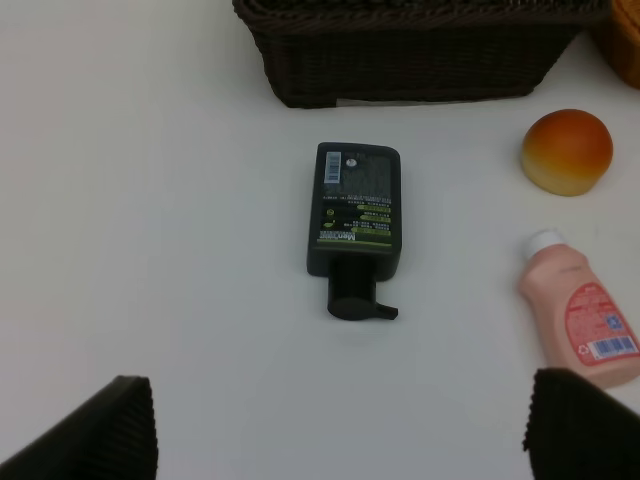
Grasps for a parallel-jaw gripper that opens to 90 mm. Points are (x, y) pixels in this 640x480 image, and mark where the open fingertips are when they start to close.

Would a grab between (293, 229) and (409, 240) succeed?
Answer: Yes

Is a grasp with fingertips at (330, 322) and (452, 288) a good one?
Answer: No

